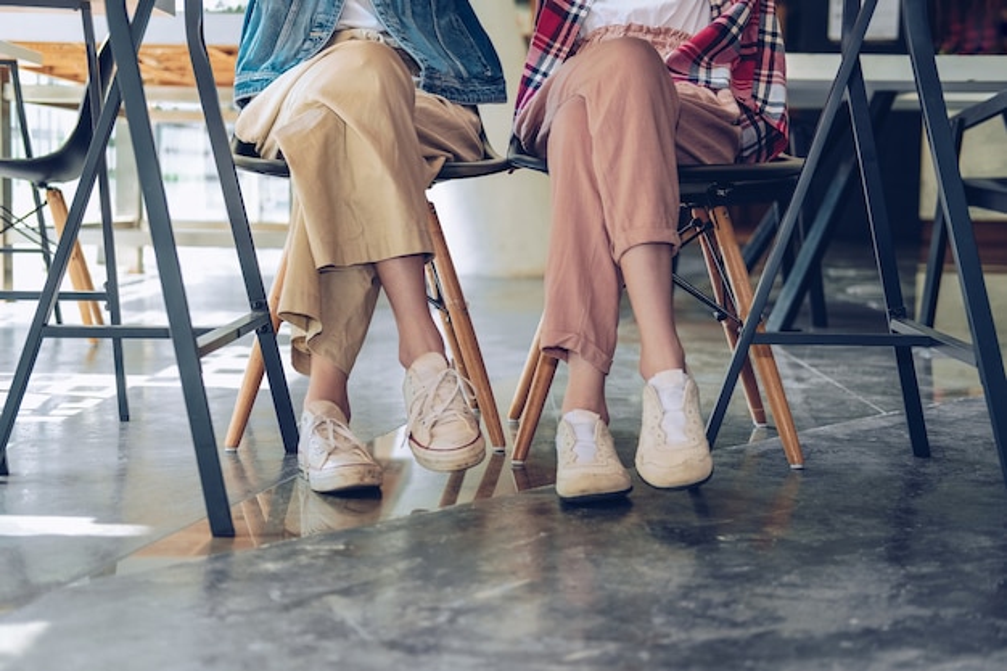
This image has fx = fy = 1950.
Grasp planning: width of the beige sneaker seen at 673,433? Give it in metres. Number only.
0.08
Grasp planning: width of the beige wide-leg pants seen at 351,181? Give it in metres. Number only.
0.45
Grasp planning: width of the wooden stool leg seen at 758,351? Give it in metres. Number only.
0.03
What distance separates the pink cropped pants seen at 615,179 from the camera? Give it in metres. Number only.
2.52
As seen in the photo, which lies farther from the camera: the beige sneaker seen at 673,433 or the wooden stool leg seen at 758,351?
wooden stool leg
